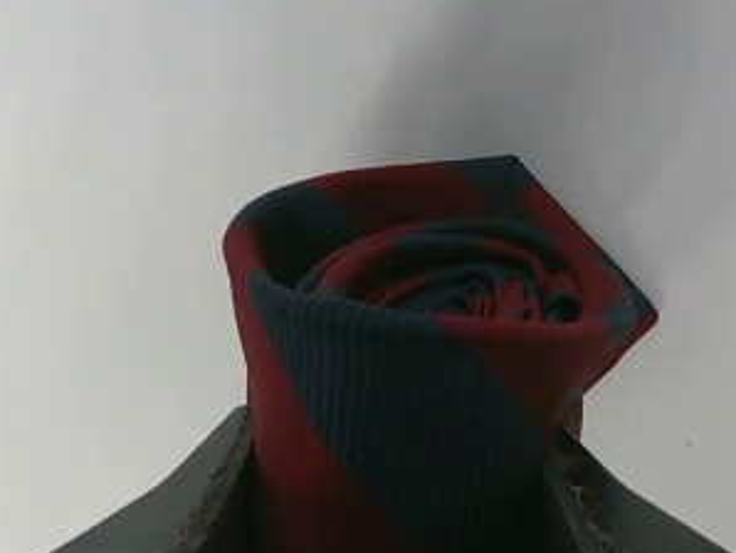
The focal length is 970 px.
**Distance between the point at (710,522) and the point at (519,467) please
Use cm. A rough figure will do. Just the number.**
14

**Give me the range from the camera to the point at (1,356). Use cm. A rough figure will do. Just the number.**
25

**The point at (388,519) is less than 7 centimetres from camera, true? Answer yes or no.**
No

